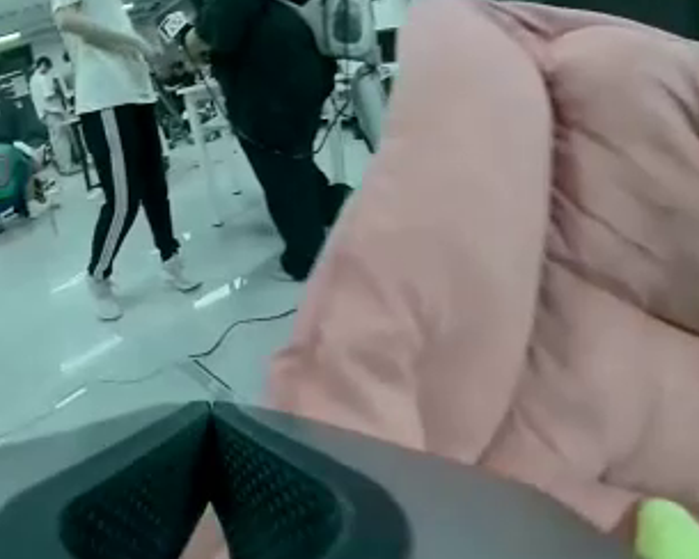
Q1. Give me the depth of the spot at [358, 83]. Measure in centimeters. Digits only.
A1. 94.2

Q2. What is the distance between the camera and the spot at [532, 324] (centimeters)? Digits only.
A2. 28.9

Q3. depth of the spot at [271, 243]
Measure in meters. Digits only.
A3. 1.647

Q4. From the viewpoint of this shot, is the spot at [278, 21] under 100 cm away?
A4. yes

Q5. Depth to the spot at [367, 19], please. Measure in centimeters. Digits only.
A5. 80.1

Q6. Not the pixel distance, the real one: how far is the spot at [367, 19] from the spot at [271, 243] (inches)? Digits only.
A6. 42.8

